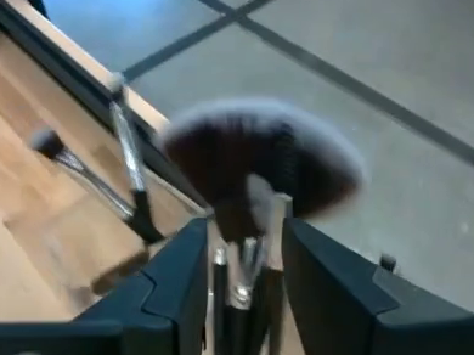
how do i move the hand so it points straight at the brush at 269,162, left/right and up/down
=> 0.008 m to the right, 0.012 m up
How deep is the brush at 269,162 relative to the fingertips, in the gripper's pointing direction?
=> 0.028 m
